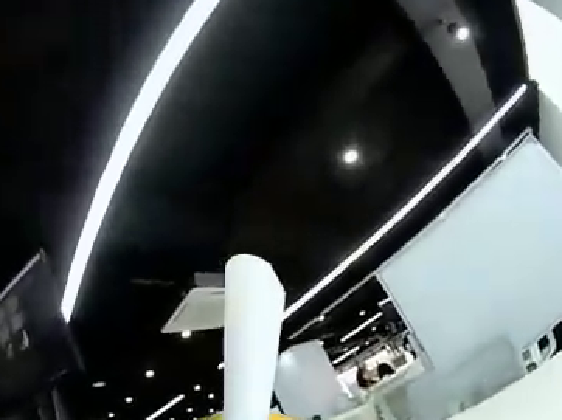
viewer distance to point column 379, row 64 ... 101.2 in.
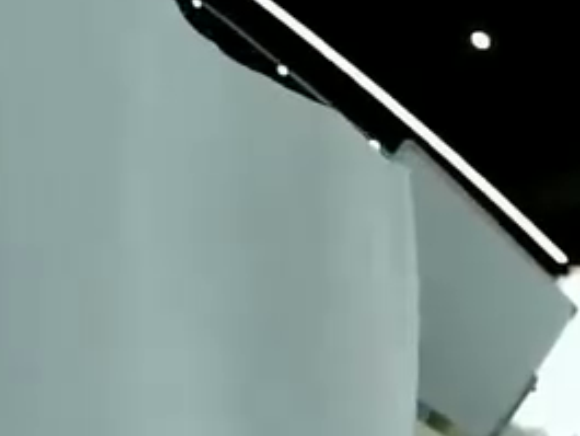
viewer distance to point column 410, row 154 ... 51.2 in.
